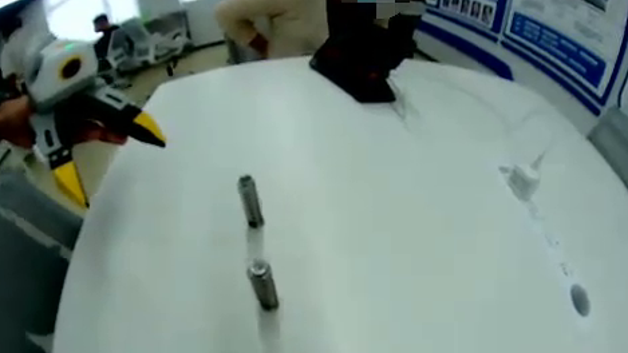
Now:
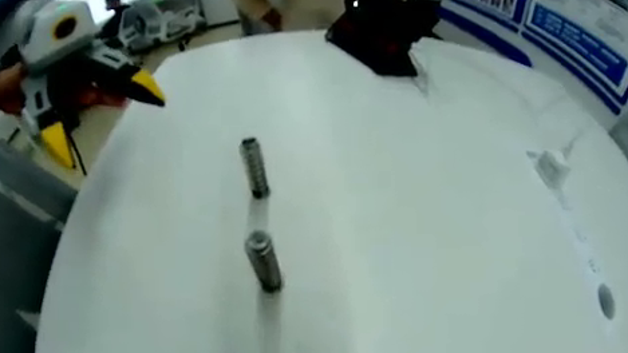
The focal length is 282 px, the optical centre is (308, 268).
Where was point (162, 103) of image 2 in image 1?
[163, 144]
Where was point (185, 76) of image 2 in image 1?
[179, 107]
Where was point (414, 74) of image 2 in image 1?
[392, 99]
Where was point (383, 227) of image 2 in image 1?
[366, 249]
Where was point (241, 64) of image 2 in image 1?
[231, 95]
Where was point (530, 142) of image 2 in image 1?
[503, 158]
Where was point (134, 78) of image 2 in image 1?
[136, 119]
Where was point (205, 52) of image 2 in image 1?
[196, 81]
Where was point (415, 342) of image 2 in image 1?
[398, 349]
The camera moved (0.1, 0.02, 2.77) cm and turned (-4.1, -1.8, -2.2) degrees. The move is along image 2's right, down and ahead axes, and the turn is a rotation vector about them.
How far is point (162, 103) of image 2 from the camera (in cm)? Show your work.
In image 1: (163, 144)
Lens distortion: too large to triangulate
Depth by eye ~ 20.0 cm
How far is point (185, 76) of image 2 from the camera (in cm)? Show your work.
In image 1: (179, 107)
Lens distortion: too large to triangulate
Depth by eye ~ 37.9 cm
